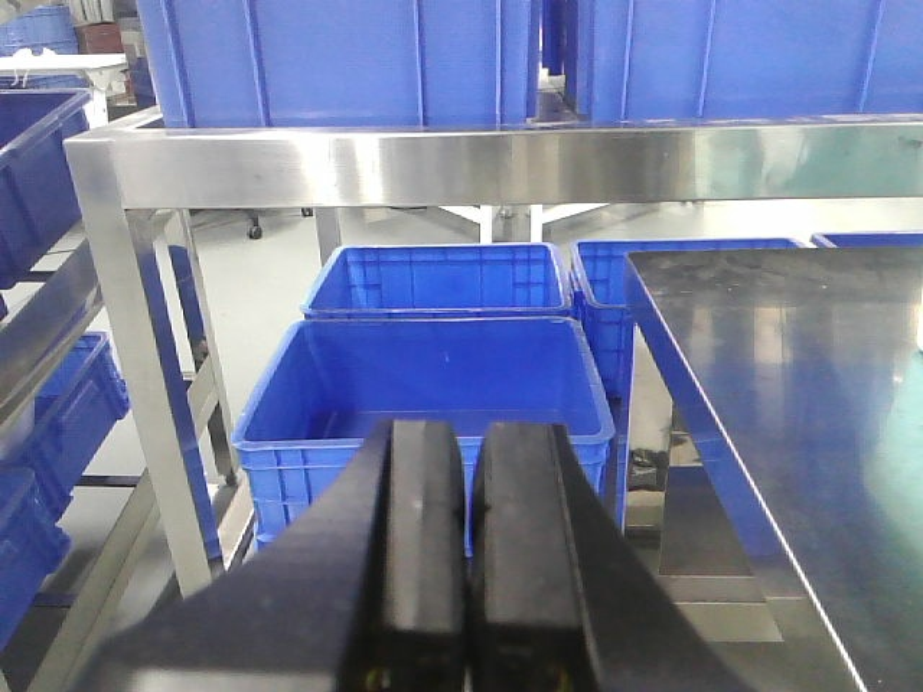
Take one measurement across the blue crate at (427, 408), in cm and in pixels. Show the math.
Physical size ≈ 41.7 cm
Opposite edges: (232, 440), (598, 381)
Apparent size = sqrt((598 - 232)^2 + (440 - 381)^2) = 371 px
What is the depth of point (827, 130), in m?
0.538
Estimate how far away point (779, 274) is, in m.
0.546
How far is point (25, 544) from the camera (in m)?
1.016
